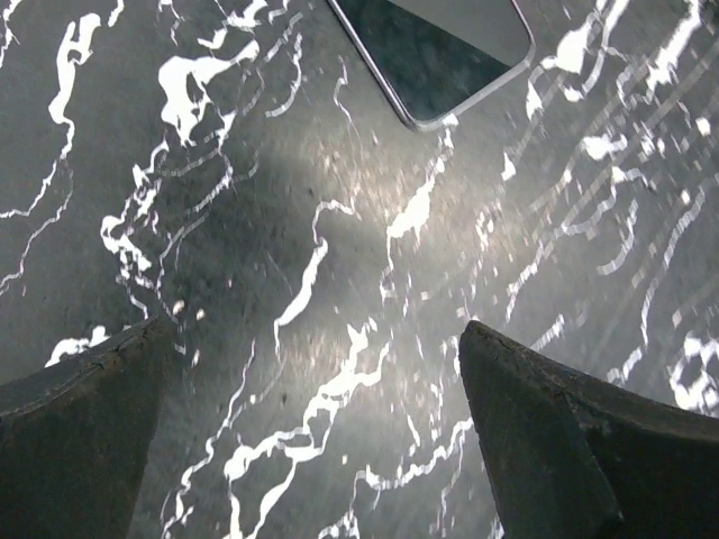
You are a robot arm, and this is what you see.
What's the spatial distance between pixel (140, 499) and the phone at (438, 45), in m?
0.281
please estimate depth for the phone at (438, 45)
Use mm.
231
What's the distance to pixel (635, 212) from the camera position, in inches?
10.3
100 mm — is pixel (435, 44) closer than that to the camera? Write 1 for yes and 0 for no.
0
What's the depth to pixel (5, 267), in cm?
22.7
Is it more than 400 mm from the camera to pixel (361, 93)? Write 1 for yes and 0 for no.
0
